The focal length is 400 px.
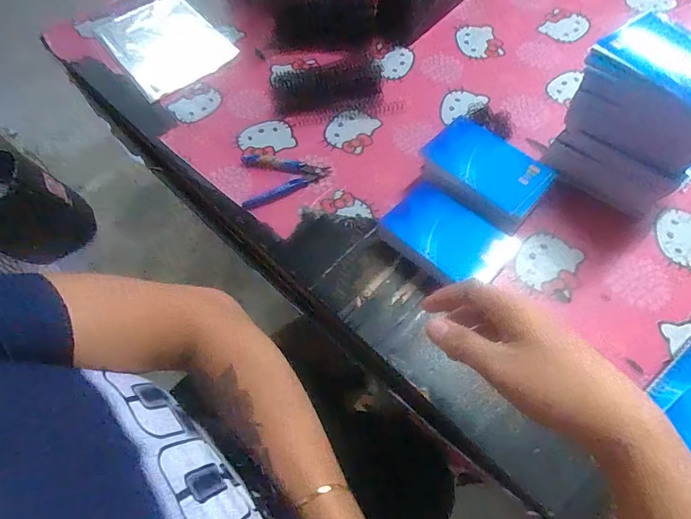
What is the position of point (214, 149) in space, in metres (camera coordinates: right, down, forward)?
(-0.192, -0.161, 0.594)

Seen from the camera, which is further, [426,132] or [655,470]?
[426,132]

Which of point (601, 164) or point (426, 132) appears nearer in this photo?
point (601, 164)

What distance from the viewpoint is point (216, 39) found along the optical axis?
0.716m

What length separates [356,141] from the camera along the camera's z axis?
1.903 ft

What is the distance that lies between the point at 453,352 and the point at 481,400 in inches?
7.00

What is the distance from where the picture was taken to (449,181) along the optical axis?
0.458 metres

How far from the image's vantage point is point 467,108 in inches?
23.20

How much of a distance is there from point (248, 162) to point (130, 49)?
1.406 ft

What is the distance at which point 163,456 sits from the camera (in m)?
0.243

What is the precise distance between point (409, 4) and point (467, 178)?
1.258 ft

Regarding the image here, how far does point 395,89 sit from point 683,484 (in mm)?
568

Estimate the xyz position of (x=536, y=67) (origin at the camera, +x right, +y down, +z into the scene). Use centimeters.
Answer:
(30.2, -30.2, 63.9)

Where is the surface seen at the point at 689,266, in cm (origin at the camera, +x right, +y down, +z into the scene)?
(39.3, 0.8, 46.2)

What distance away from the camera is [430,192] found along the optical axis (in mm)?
457

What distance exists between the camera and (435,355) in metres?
0.425

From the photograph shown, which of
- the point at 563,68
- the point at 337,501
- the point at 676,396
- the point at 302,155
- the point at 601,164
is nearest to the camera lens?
the point at 337,501

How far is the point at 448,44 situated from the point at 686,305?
0.511 m

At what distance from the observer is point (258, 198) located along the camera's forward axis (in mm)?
537

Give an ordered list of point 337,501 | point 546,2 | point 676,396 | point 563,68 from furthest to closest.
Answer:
point 546,2, point 563,68, point 676,396, point 337,501

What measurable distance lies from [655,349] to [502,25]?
0.562 metres

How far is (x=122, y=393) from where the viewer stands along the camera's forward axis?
255 mm

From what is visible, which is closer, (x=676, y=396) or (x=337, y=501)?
(x=337, y=501)
